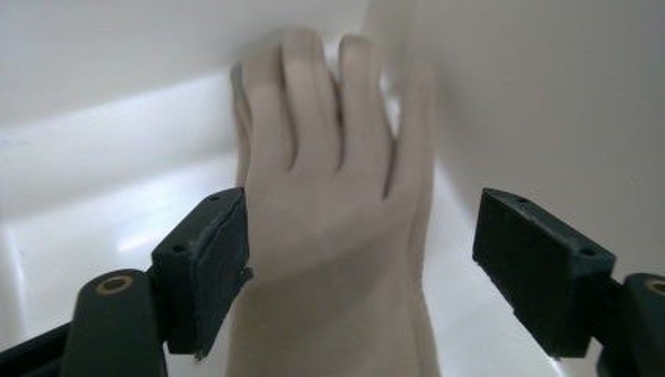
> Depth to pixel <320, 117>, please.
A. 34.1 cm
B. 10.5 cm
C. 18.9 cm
C
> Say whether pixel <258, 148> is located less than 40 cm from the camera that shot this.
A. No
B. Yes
B
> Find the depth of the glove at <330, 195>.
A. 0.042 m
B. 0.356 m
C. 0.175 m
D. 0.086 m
C
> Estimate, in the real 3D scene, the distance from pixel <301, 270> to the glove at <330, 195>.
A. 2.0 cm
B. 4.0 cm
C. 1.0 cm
B
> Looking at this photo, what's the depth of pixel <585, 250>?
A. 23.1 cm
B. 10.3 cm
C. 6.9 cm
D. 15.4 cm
C
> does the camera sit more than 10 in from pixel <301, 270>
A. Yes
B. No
B
